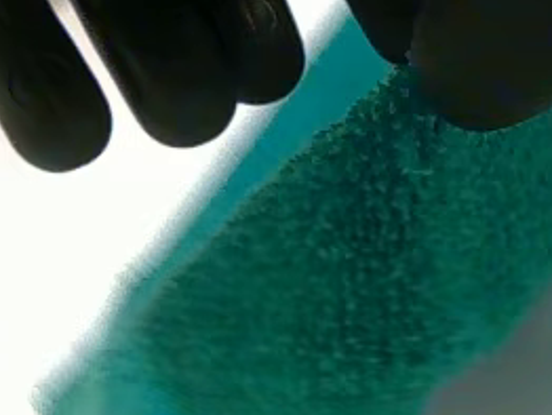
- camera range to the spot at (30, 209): 42 cm
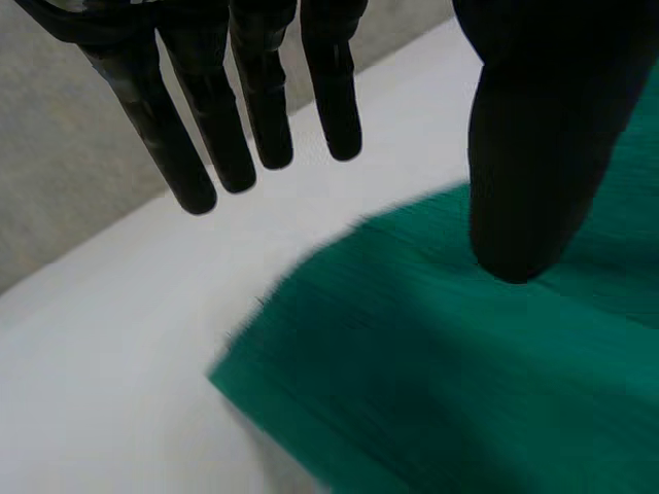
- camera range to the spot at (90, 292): 43 cm
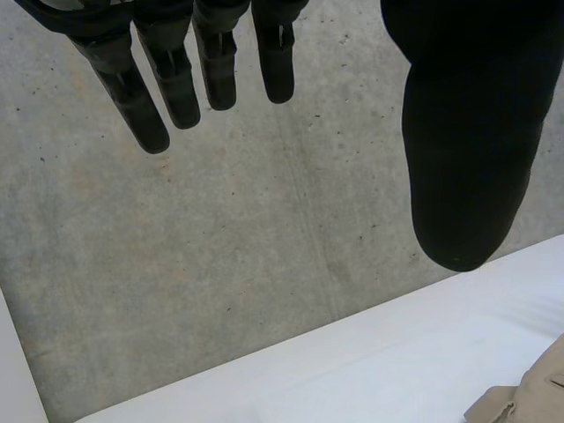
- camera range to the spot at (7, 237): 60 cm
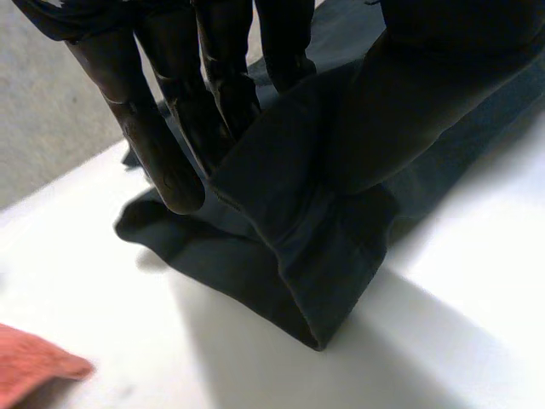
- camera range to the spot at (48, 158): 61 cm
